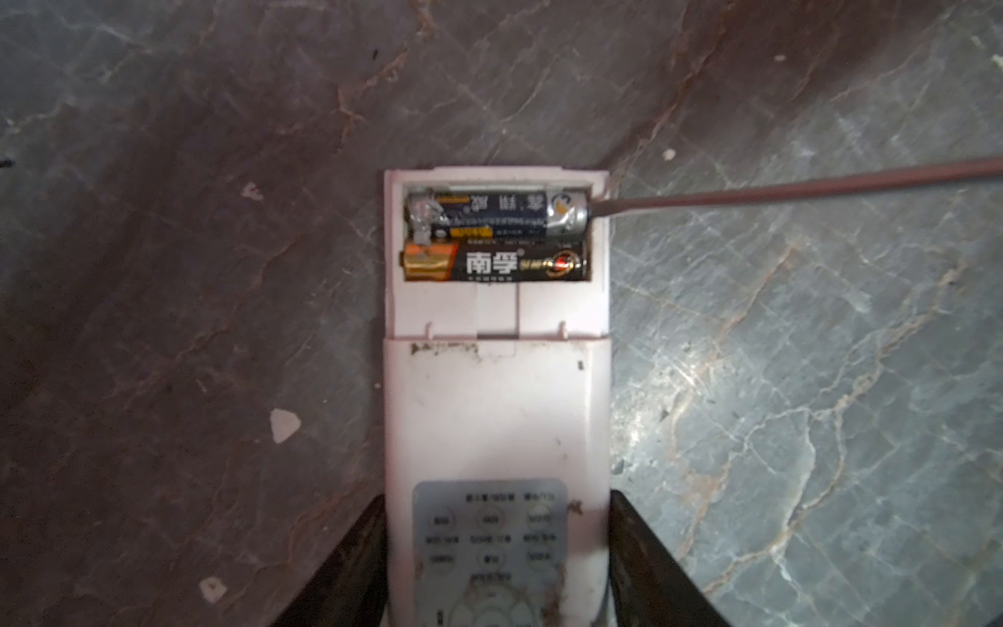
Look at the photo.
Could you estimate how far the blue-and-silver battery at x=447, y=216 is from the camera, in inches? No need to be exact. 3
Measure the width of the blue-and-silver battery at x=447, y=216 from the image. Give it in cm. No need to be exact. 1
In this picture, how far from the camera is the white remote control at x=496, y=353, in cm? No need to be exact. 8
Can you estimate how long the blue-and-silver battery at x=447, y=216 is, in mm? 43
